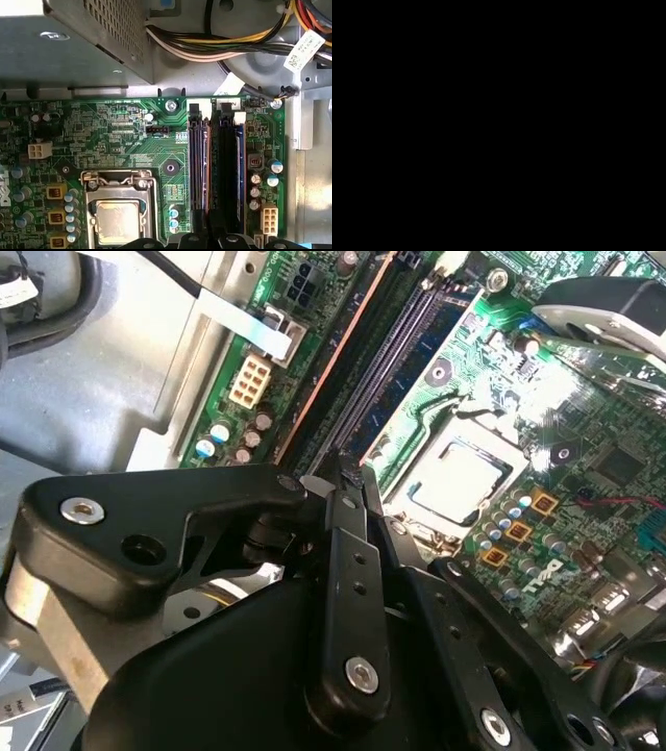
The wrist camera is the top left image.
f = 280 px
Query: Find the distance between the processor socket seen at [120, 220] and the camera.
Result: 19.6 centimeters
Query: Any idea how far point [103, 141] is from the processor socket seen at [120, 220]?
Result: 5.7 centimeters
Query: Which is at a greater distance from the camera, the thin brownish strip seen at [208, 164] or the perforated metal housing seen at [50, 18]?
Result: the thin brownish strip
